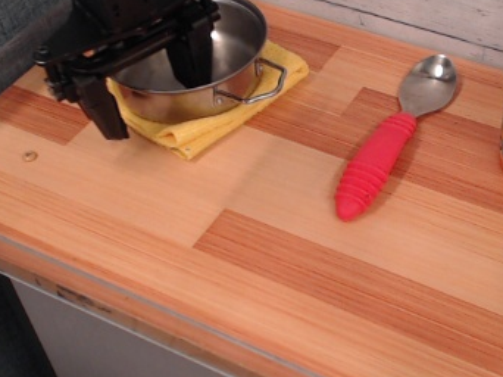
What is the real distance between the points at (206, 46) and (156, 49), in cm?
2.7
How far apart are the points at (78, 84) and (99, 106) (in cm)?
1.9
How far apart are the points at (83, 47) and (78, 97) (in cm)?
3.2
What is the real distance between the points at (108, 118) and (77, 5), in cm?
6.1
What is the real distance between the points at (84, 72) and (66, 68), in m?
0.009
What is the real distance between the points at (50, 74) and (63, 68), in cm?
0.9
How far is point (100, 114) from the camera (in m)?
0.469
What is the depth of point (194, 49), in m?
0.487
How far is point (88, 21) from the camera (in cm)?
45.6
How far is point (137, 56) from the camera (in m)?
0.475
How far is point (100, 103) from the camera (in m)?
0.465
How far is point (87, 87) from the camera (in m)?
0.453
